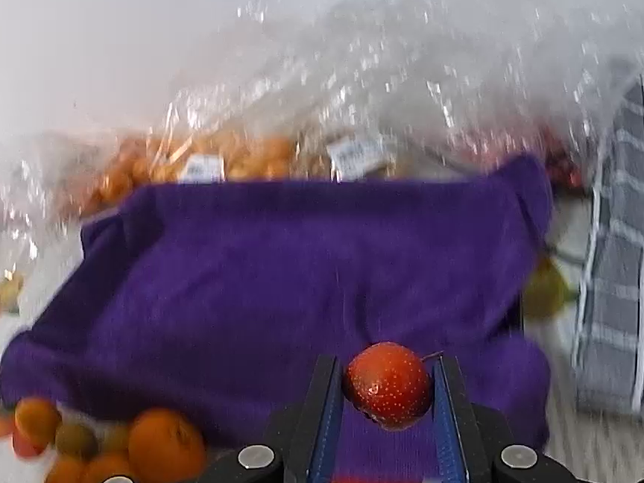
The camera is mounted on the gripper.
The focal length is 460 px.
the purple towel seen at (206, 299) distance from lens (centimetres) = 31.4
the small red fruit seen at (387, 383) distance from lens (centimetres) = 10.7
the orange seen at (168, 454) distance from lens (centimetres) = 19.4
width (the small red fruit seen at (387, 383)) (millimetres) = 19
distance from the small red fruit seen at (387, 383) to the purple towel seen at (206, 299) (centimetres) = 24.6
